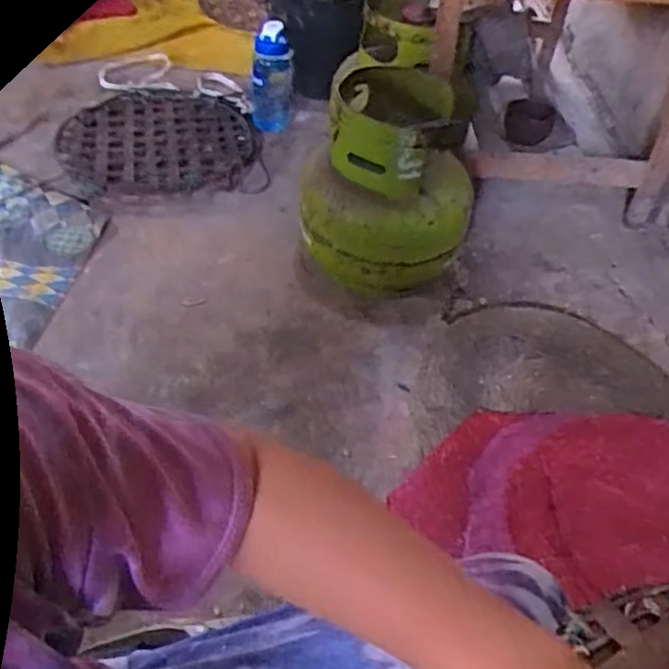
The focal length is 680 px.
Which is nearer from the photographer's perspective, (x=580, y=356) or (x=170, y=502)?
(x=170, y=502)

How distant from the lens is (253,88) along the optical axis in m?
1.26

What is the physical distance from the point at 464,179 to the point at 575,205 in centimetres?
43.5

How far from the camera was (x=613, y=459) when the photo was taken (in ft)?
2.95

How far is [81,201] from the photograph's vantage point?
107.8 centimetres

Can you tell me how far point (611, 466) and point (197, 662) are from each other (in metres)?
0.60

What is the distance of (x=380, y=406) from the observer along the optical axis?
2.932 ft

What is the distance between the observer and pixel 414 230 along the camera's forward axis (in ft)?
2.91

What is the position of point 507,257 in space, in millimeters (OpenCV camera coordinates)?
(295, -131, 1166)

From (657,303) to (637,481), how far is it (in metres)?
0.39

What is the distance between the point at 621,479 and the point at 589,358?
8.71 inches

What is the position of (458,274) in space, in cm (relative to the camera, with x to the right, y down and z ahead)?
(19.7, -9.5, 108.6)

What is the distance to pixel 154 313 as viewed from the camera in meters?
1.00

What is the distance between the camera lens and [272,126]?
129.9 cm

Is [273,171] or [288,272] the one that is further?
[273,171]

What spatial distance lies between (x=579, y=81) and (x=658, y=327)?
75.9 cm

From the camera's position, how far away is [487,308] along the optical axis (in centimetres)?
109.4

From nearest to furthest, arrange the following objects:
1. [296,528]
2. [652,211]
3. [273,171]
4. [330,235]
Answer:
[296,528] → [330,235] → [273,171] → [652,211]

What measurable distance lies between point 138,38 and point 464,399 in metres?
1.09

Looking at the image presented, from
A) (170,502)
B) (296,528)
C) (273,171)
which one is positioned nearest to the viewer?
(170,502)

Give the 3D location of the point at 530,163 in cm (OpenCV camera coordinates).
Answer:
(34.4, -30.0, 119.9)

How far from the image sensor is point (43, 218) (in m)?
1.06

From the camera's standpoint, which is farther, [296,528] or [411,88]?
[411,88]
